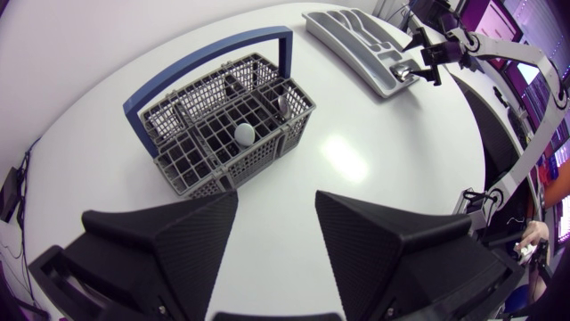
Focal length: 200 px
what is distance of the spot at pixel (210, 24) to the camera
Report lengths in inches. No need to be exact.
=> roughly 22 inches
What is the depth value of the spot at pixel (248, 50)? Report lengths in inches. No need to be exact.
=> roughly 20 inches
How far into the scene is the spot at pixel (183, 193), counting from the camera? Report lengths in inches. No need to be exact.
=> roughly 8 inches
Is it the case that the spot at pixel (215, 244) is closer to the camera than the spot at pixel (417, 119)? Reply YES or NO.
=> YES
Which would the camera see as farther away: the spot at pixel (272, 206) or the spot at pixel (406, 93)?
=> the spot at pixel (406, 93)
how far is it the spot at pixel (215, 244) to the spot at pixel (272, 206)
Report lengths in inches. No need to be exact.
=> roughly 10 inches
